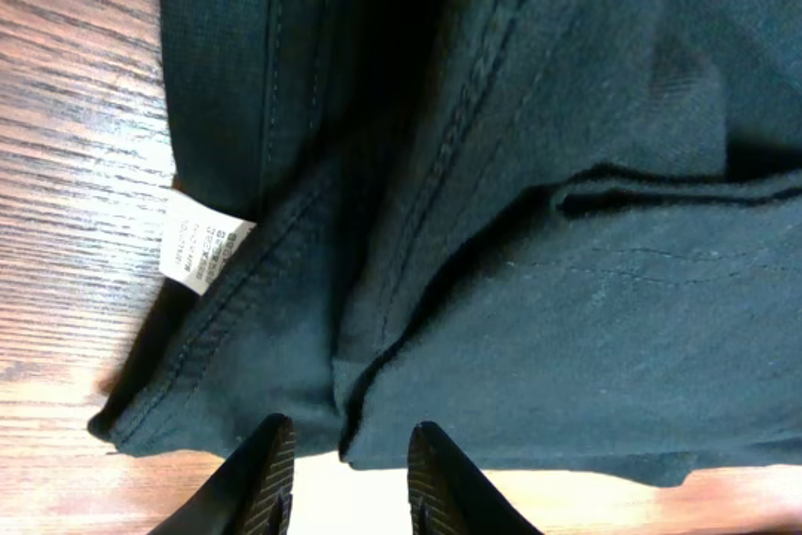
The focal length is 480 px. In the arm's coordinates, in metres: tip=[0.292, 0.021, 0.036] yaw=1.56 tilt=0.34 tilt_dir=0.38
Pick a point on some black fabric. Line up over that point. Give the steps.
Black fabric: at (523, 171)
Going straight down, the gripper lands at: (332, 308)
Gap right in the picture ≈ 0.041 m
Gap up in the picture ≈ 0.036 m
Picture right, in the arm's axes = (cos(yaw), sin(yaw)) = (cos(1.56), sin(1.56)) = (0.011, 1.000)
Picture up, in the arm's axes = (-sin(yaw), cos(yaw)) = (-1.000, 0.011)
Move = gap right · picture right + gap up · picture up = 0.041 · (0.011, 1.000) + 0.036 · (-1.000, 0.011) = (-0.036, 0.041) m
New position = tip + move = (0.292, 0.021) + (-0.036, 0.041) = (0.256, 0.062) m
Length of the move = √((-0.036)² + 0.041²) = 0.055 m
Already lined up (within 0.02 m)? 0.055 ≥ 0.02, so no
